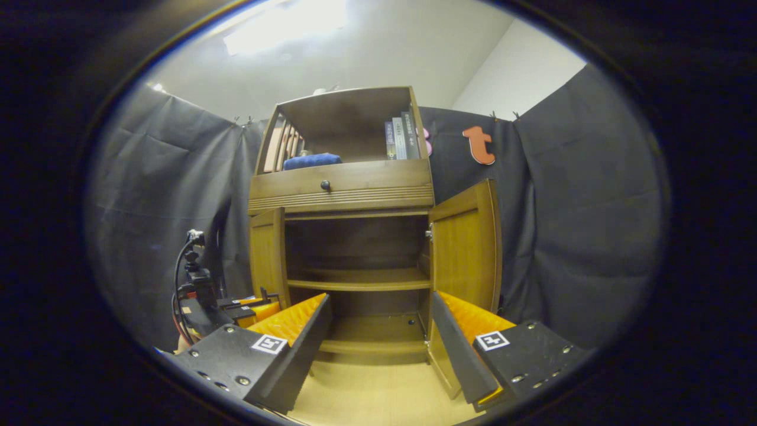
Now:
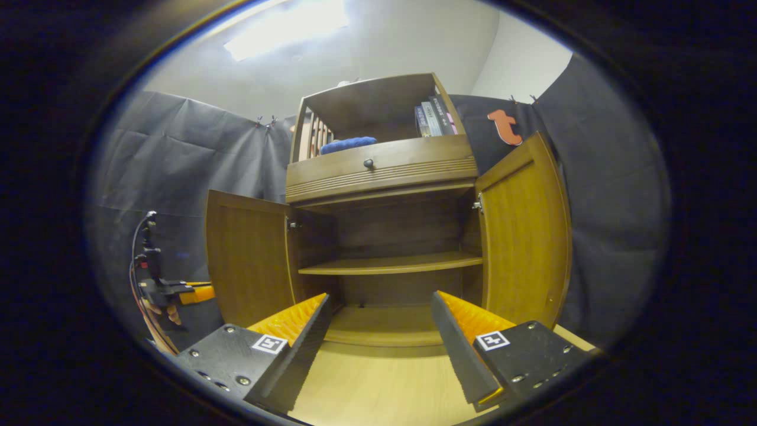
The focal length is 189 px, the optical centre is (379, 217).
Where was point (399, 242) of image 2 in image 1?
[357, 255]
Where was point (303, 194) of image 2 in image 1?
[263, 209]
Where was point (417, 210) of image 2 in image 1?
[377, 225]
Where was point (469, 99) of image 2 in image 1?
[447, 113]
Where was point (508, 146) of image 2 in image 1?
[478, 165]
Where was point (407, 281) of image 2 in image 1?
[364, 292]
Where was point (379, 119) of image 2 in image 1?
[351, 130]
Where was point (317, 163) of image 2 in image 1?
[278, 179]
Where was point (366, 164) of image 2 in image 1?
[324, 186]
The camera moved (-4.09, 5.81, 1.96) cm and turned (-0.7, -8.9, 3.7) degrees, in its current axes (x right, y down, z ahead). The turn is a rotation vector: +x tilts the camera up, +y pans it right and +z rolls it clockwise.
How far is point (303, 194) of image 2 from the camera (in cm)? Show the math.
Same point in image 1: (263, 209)
Lens distortion: too large to triangulate
Depth by eye ~ 47.7 cm
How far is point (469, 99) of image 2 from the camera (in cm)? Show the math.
Same point in image 1: (447, 113)
Lens distortion: too large to triangulate
Depth by eye ~ 82.9 cm
